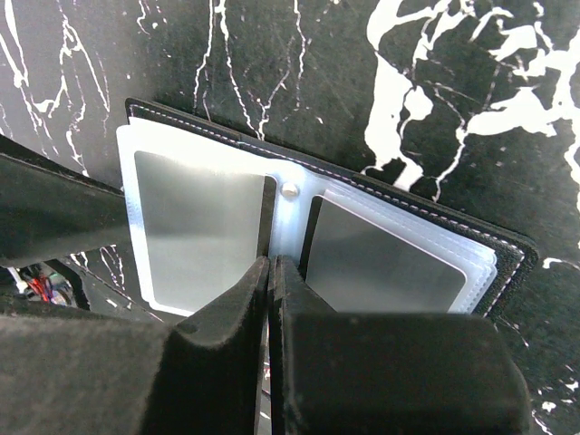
Looking at this photo, is the black cover near [507, 249] or the spot at [210, 98] farther from where the picture was taken? Tell me briefly.
Answer: Farther: the spot at [210, 98]
which is nearer, the spot at [244, 391] or the spot at [357, 167]
Answer in a sentence.
Answer: The spot at [244, 391] sits closer.
Find the difference in distance from the camera, the spot at [152, 76] versus the spot at [555, 208]. Answer in a sentence.
Answer: The spot at [152, 76] is farther by 5.2 centimeters.
Could you work out the distance between the spot at [210, 98] and the black cover near [507, 249]? Tell me briefly.
Answer: About 11.2 centimeters apart.
If I'm looking through this camera, how far away is the spot at [560, 304]? Answer in a sentence.
Answer: Its depth is about 10.3 centimeters.
Depth reading at the spot at [72, 275]? Tell me briefly.
Answer: About 29.7 centimeters.
Between the spot at [357, 167] and the spot at [555, 208], how far is it? Tell me briefly.
Answer: Close to 5.5 centimeters.
Roughly how far is the spot at [152, 76] from the spot at [560, 304] in the actual scene? Tell me briefly.
Answer: 16.4 centimeters or so.
